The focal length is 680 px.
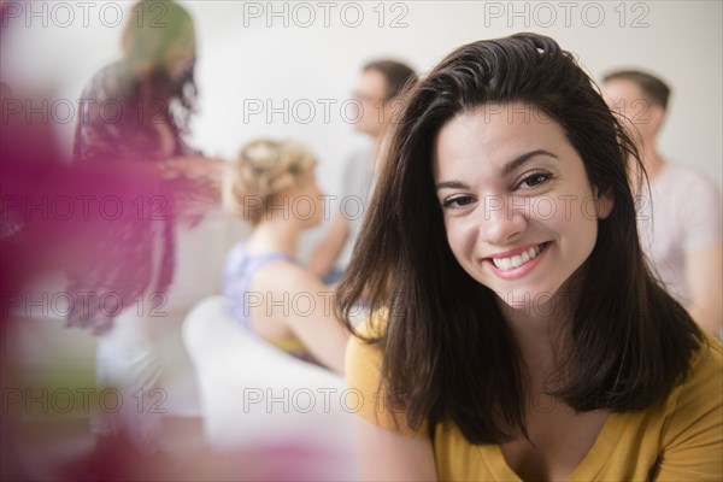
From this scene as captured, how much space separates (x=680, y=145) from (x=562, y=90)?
0.65m

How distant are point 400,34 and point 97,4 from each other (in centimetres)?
54

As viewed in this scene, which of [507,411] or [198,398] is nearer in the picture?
[507,411]

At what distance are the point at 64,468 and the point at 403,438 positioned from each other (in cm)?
69

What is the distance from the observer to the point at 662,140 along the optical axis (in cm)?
119

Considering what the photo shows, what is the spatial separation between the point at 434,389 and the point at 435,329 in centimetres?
6

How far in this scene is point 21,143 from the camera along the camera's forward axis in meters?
1.11

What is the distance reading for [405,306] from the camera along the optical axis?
2.35ft

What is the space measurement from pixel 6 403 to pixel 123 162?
1.45 feet

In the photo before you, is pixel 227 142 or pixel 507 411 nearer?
pixel 507 411

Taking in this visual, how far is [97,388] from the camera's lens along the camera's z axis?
1.14 m

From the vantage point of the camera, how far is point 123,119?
1145mm

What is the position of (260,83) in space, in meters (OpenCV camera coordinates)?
(-0.19, -0.30, 1.28)

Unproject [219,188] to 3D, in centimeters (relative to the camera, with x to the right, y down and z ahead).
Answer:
(-25, -9, 121)

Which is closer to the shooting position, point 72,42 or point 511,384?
point 511,384

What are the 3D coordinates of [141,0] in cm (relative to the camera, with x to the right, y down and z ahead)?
(-39, -42, 119)

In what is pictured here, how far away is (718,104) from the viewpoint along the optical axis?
1171 mm

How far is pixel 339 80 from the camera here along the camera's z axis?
1287 mm

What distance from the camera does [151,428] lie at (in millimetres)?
1148

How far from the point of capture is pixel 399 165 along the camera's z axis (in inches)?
26.2

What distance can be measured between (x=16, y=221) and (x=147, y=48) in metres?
0.36
